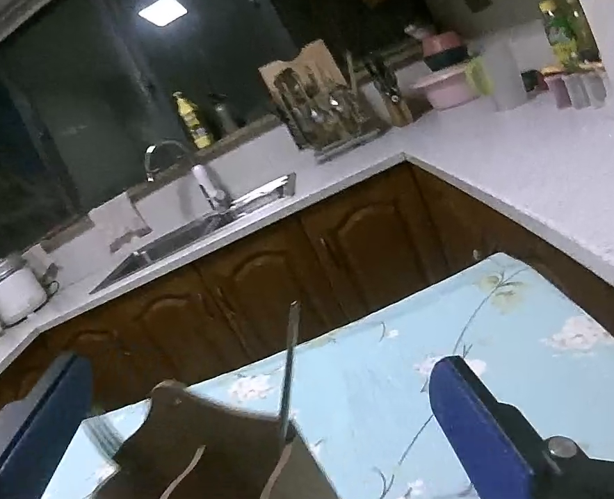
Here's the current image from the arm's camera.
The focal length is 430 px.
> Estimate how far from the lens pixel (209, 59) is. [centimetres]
175.9
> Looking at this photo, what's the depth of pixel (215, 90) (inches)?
70.5
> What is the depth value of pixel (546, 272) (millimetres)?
516
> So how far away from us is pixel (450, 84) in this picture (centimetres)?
137.7
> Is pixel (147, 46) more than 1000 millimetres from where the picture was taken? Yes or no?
yes
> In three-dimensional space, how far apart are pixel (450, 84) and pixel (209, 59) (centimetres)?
105.5
